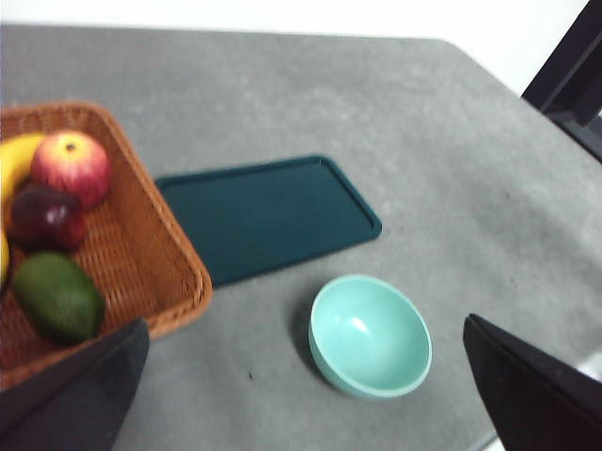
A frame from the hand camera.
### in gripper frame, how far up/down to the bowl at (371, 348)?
20.2 centimeters down

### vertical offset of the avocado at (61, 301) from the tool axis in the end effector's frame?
9.7 centimeters down

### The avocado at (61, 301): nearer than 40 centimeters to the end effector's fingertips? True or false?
True

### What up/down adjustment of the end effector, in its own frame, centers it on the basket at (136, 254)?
10.3 centimeters down

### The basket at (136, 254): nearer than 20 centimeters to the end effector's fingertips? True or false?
False

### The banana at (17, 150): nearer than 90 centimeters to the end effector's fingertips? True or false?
True

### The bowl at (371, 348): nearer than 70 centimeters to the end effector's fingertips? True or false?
True

